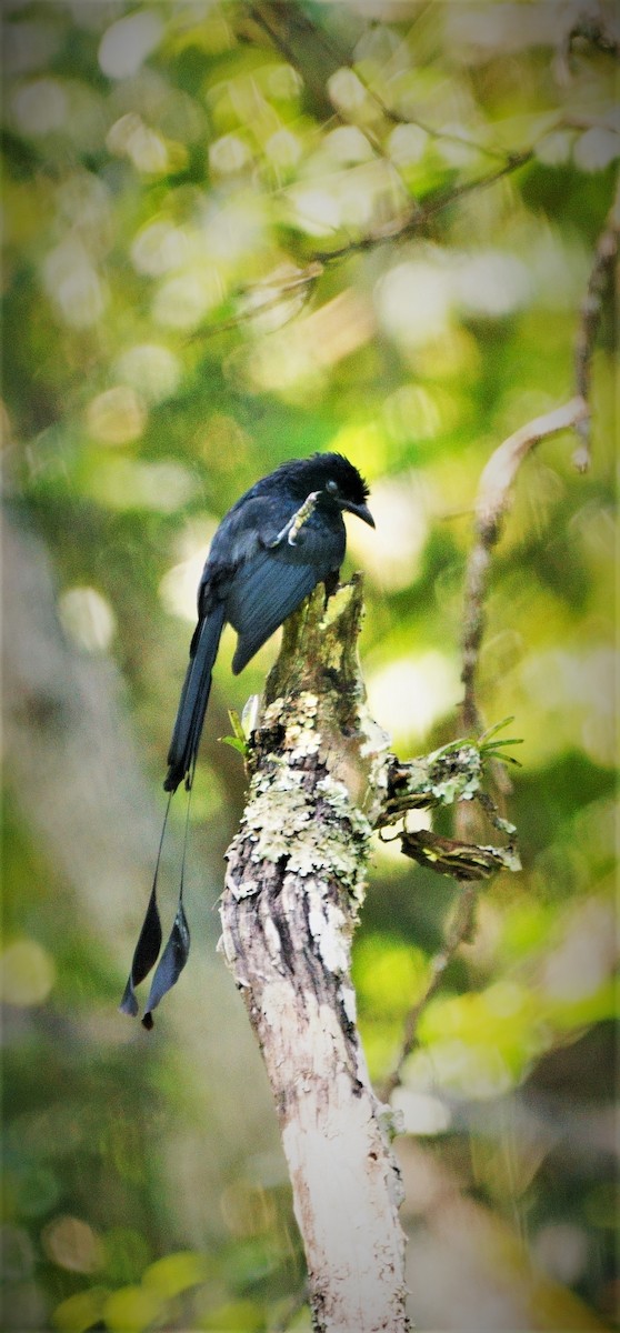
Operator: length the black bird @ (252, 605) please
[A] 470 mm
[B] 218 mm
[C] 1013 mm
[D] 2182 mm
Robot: [A]
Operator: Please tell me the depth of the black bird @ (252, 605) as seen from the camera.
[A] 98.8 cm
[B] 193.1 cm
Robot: [A]
